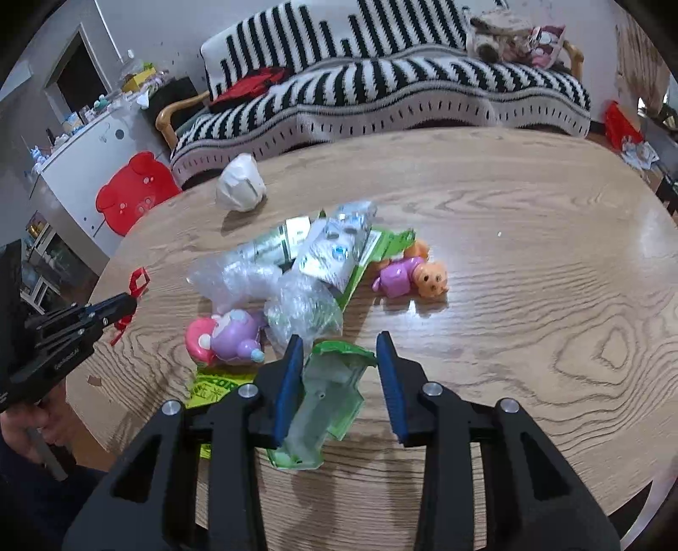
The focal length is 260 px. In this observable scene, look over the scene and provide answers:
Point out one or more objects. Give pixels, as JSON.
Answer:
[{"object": "green-edged clear plastic wrapper", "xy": [326, 403]}]

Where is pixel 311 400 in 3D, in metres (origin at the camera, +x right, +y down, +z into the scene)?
(-0.013, 0.057, 0.110)

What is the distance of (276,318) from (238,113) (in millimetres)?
884

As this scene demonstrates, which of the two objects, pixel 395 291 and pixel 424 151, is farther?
pixel 424 151

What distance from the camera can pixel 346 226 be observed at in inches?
8.21

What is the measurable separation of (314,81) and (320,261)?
2.729ft

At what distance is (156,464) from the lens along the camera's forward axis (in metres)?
0.041

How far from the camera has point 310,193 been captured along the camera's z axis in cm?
32.9

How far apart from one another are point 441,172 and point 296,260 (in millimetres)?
219

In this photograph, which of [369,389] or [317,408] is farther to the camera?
[369,389]

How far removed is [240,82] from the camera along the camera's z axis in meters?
0.881

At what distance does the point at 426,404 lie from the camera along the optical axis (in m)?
0.074

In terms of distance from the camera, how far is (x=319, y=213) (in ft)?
0.972

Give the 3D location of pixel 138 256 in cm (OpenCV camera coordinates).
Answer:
(-39.7, -4.1, 39.7)

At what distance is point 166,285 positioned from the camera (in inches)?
12.19

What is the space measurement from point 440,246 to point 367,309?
91mm

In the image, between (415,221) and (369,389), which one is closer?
(369,389)

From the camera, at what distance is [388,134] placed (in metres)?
0.383
